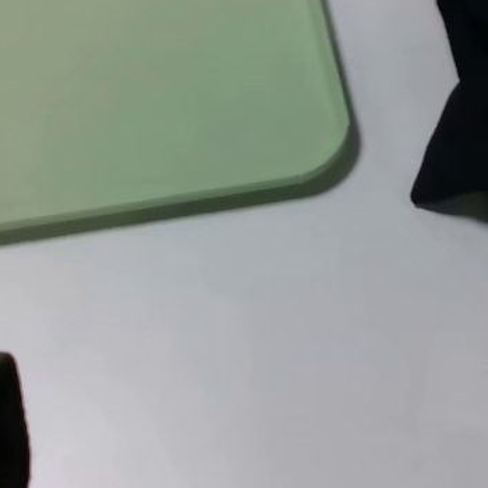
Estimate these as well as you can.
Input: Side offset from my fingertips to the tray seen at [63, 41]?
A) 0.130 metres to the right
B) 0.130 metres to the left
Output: B) 0.130 metres to the left
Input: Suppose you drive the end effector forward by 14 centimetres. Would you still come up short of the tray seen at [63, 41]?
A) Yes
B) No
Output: A) Yes
